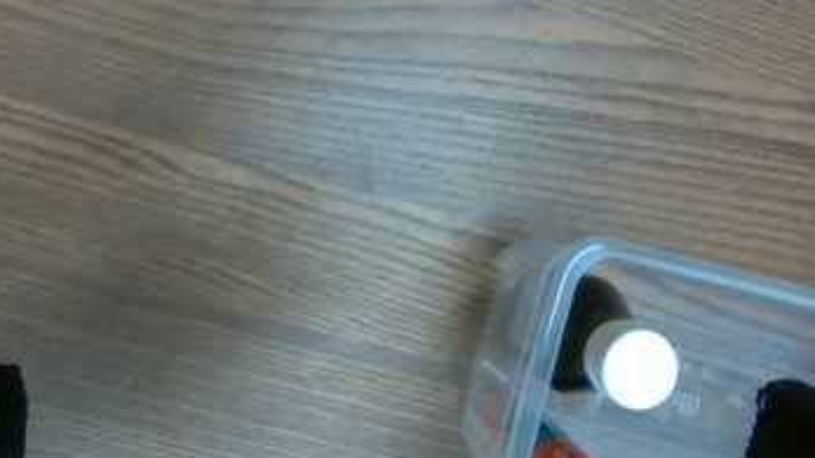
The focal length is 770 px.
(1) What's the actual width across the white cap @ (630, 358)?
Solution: 3.5 cm
